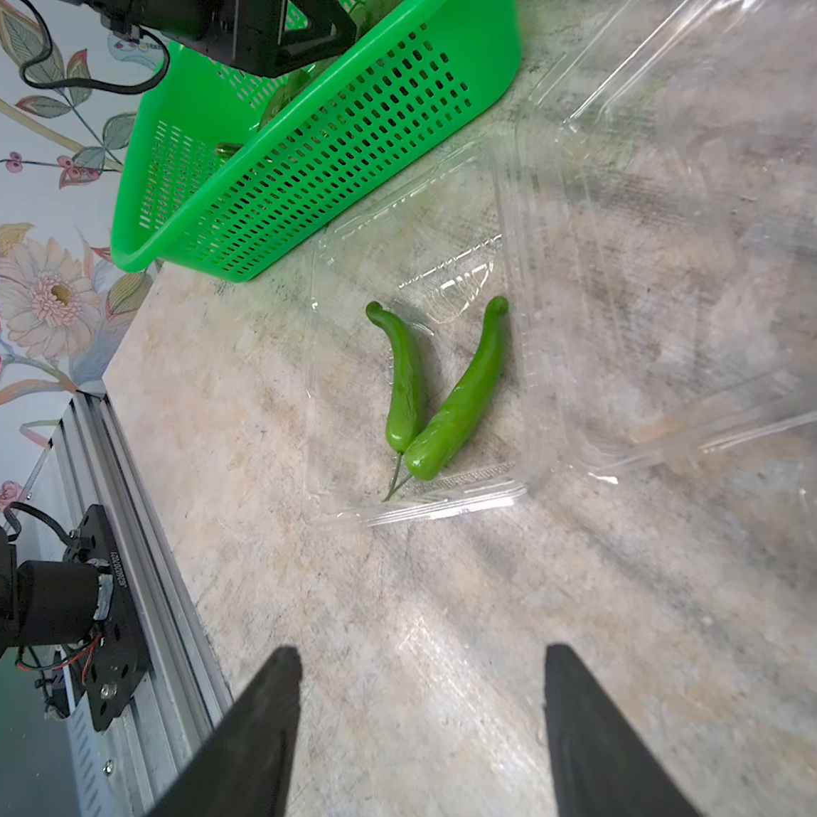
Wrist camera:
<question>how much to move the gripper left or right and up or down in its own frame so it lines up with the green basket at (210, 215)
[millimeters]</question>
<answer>left by 157 mm and up by 50 mm</answer>
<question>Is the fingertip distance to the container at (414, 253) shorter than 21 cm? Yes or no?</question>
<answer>no</answer>
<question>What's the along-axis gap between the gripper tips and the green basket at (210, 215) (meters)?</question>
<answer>0.310 m</answer>
